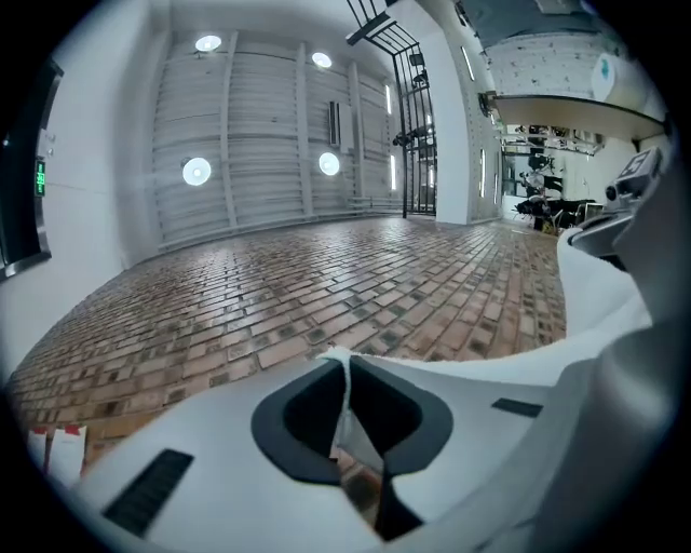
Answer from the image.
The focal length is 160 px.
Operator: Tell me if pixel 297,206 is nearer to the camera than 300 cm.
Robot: No.
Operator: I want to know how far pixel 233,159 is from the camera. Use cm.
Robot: About 286 cm.
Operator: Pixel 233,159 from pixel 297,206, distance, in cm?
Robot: 197 cm
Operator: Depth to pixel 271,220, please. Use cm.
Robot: About 357 cm from the camera.
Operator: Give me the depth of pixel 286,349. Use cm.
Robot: Around 36 cm.
